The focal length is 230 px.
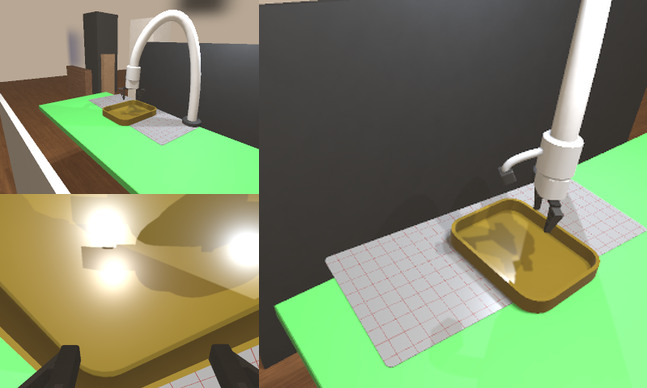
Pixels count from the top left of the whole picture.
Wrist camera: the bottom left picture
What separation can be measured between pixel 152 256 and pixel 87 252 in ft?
0.172

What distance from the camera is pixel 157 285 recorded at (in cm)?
19.7

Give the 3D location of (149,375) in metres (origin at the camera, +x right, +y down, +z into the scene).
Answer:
(0.018, 0.079, 0.216)

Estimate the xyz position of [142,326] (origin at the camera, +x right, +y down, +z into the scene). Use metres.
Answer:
(0.012, 0.033, 0.215)

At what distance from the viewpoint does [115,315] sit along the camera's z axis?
0.211 meters

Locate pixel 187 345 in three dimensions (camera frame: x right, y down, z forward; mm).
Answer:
(55, 51, 219)

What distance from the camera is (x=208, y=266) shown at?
0.188 metres

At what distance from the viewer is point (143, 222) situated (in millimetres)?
175

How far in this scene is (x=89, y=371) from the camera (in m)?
0.241

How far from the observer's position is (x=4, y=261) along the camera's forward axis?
19.2 centimetres

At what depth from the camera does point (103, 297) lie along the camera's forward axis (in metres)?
0.204

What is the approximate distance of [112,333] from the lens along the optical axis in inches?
8.65

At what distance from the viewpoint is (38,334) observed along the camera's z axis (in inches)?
8.61
